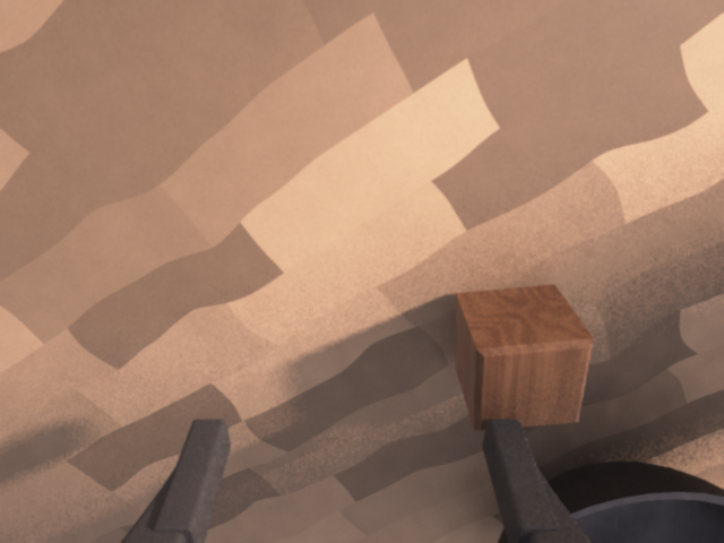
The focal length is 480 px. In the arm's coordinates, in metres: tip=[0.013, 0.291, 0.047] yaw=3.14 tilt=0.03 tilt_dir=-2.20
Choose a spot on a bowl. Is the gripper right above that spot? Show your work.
Bowl: at (644, 516)
Where the gripper would land: (355, 364)
Error right in the picture: about 0.104 m
Error up in the picture: about -0.068 m
Picture right, in the arm's axes = (cos(yaw), sin(yaw)) = (cos(3.14), sin(3.14)) = (-1.000, 0.002)
Picture up, in the arm's axes = (-sin(yaw), cos(yaw)) = (-0.002, -1.000)
Move = error right * picture right + error up * picture up = 0.104 * (-1.000, 0.002) + (-0.068) * (-0.002, -1.000) = (-0.104, 0.068) m
New position = tip + move = (0.013, 0.291) + (-0.104, 0.068) = (-0.091, 0.359) m
Distance to move = sqrt((-0.104)^2 + 0.068^2) = 0.124 m
Lined up (within 0.02 m)? 0.124 >= 0.02, so no
